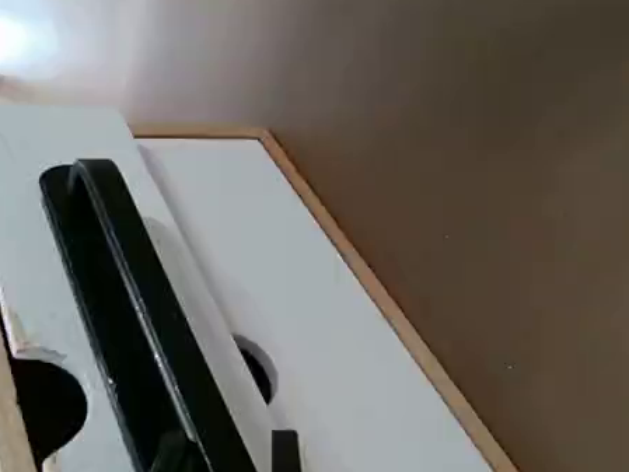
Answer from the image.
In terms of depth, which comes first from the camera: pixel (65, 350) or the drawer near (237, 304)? pixel (65, 350)
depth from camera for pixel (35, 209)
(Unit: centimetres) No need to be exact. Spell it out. twenty-one centimetres
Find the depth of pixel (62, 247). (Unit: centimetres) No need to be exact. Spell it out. twenty centimetres
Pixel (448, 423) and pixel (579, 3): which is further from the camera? pixel (448, 423)
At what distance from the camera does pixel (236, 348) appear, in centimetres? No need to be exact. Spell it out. twenty-one centimetres
